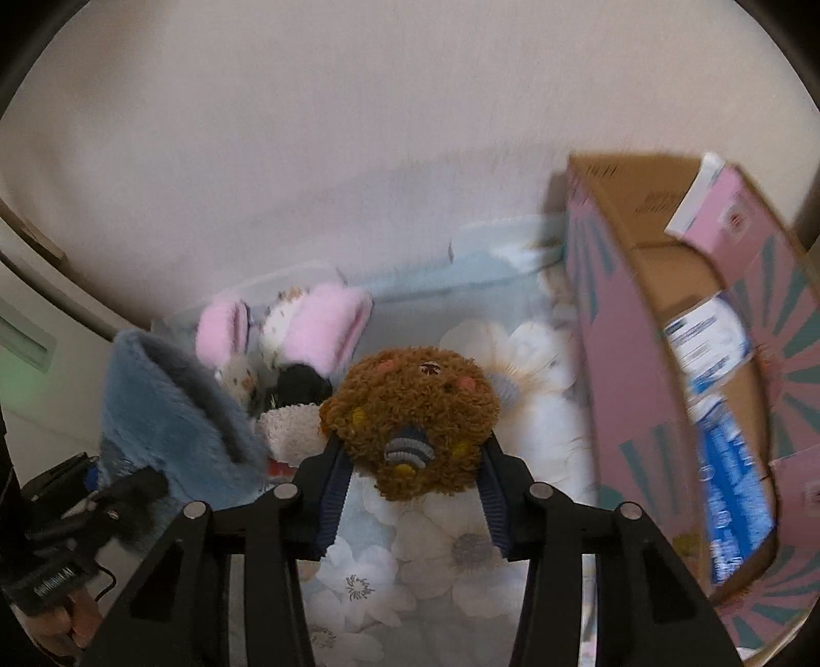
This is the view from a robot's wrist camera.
| the brown plush bear width | 0.059 metres |
| the brown plush bear depth (from camera) | 0.099 metres |
